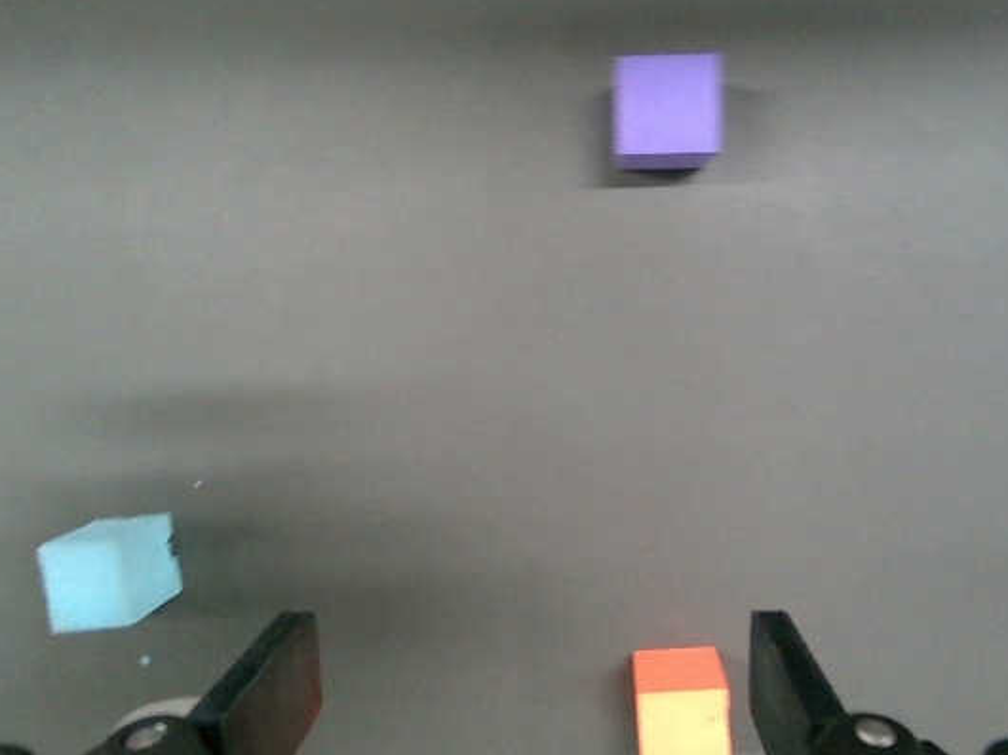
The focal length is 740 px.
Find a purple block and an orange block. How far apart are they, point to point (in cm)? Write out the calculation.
Purple block: at (668, 107), depth ≈ 45.9 cm
Orange block: at (681, 712), depth ≈ 50.6 cm
Offset across the image ≈ 40.0 cm
Depth offset = 50.6 - 45.9 = 4.7 cm
Total distance = √(offset across the image² + depth offset²) = √(40.0² + 4.7²) = 40.3 cm
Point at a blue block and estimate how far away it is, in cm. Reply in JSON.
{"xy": [111, 575], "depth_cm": 50.4}
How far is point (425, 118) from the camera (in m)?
0.521
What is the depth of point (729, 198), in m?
0.520
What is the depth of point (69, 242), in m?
0.540
